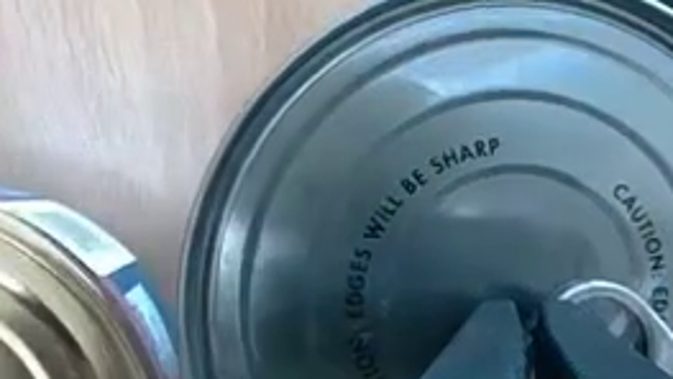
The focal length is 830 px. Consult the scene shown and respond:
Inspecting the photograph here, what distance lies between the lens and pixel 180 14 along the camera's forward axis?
0.174 m

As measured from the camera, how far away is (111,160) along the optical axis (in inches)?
6.90

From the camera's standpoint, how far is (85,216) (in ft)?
0.573

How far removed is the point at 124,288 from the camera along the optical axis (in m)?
0.146

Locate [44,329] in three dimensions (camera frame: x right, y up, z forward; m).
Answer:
(-0.043, -0.021, 0.133)

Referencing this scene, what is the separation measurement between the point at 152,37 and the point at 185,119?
17 millimetres

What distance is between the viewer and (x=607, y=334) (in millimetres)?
89

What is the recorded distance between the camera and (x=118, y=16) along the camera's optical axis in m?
0.174

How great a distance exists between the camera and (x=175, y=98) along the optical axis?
175mm

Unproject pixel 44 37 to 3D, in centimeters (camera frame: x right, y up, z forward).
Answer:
(-5.6, 3.0, 17.4)

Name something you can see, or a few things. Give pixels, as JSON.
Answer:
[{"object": "tin", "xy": [505, 247]}]

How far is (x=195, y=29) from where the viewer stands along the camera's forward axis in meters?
0.175

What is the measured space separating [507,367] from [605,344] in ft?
0.041
